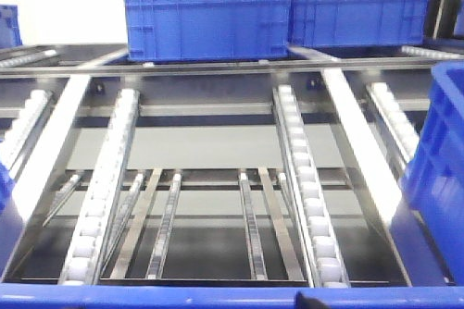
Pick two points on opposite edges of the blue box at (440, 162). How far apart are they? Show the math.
True span: about 21.2 cm
Endpoints: (440, 64), (440, 252)
Span in the image = 252 - 64 = 188 px
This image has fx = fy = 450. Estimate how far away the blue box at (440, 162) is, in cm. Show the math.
Depth = focal length * true span / span in the image = 450 * 21.2 / 188 = 50.7 cm
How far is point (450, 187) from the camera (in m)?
0.486
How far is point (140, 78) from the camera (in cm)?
90.2
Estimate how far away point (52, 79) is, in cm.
90.7
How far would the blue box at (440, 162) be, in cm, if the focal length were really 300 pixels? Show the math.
Depth = focal length * true span / span in the image = 300 * 21.2 / 188 = 33.8 cm
